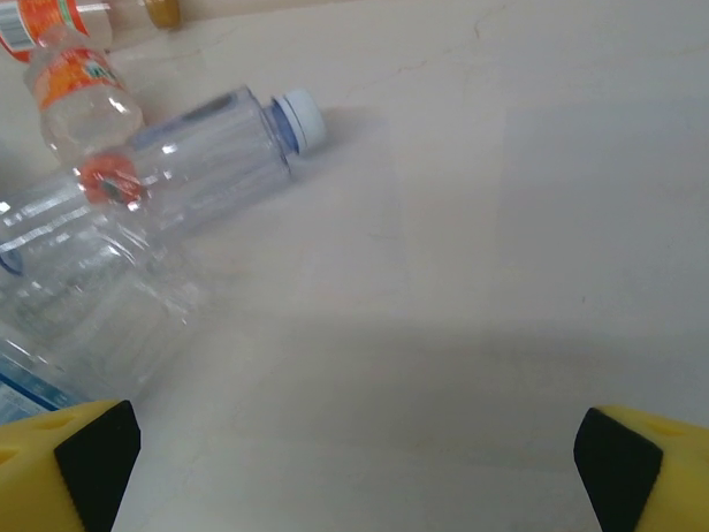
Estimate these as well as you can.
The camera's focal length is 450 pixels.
1. What's the z-distance of the surface at (x=359, y=392) from the camera? (in mm) Return JSON.
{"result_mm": 180}
2. In terms of depth, which comes first from the camera: the surface at (x=129, y=492) or the surface at (x=388, y=273)? Return JSON.
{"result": "surface at (x=129, y=492)"}
3. Depth-wise, which is further back, the surface at (x=223, y=12) or the surface at (x=210, y=257)? Return JSON.
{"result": "surface at (x=223, y=12)"}
4. Is the surface at (x=334, y=304) further back in the scene than the surface at (x=51, y=137)? Return JSON.
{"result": false}
5. Estimate, in the real 3D scene, the distance from the surface at (x=129, y=492) to the surface at (x=51, y=137). (in mm) Return JSON.
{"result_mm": 224}
6. Please determine how far apart the surface at (x=334, y=304) and the surface at (x=359, y=392) are. (in mm) Return JSON.
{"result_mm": 44}
7. Between the surface at (x=223, y=12) and the surface at (x=210, y=257), what's the distance? (in mm) Return JSON.
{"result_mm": 301}
